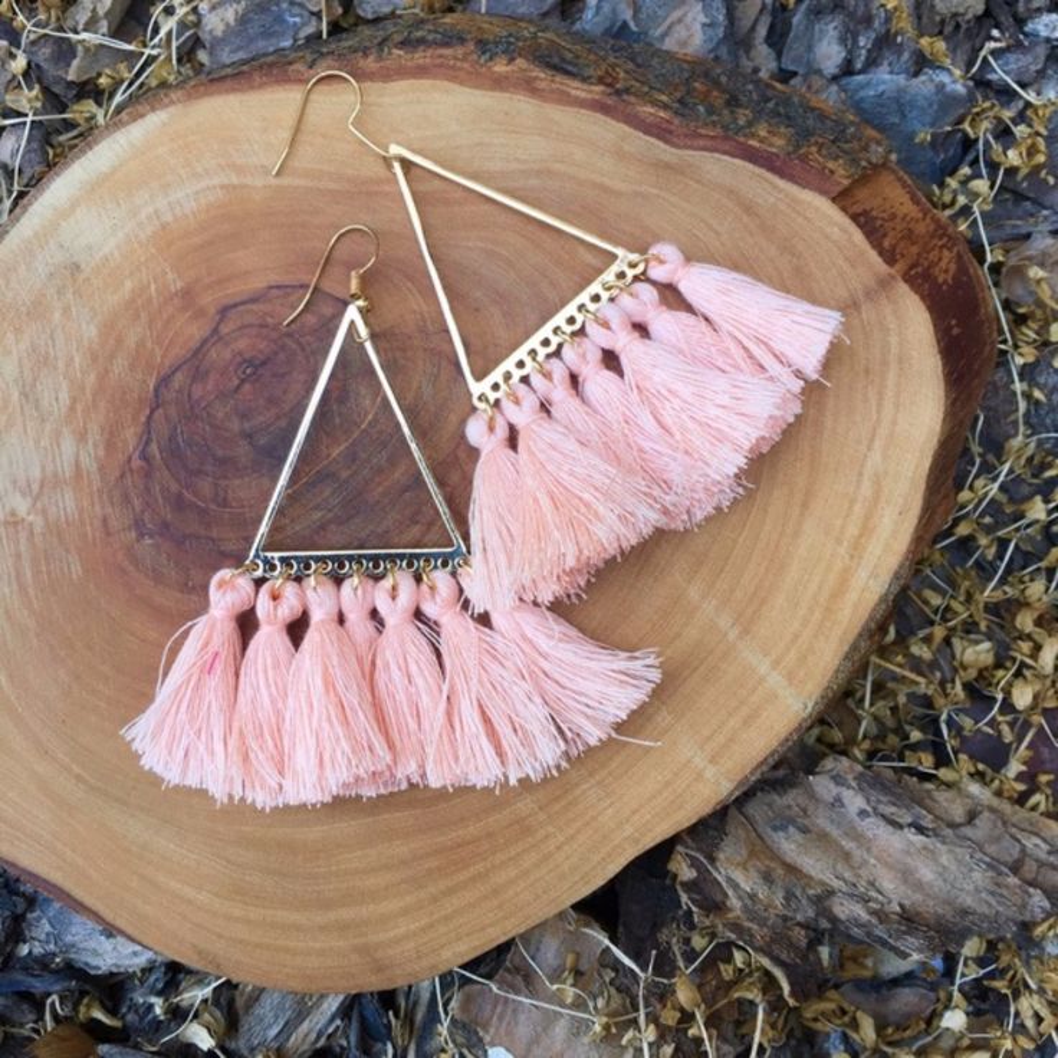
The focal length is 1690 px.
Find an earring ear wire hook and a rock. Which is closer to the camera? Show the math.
Earring ear wire hook: at (348, 122), depth ≈ 26.4 cm
Rock: at (913, 115), depth ≈ 31.8 cm
Compare the depths: 26.4 < 31.8
Answer: earring ear wire hook
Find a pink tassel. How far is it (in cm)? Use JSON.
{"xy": [263, 699], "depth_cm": 26.5}
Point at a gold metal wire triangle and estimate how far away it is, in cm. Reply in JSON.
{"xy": [352, 557], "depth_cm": 26.7}
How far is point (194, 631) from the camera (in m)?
0.263
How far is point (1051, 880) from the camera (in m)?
0.287
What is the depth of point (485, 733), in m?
0.263
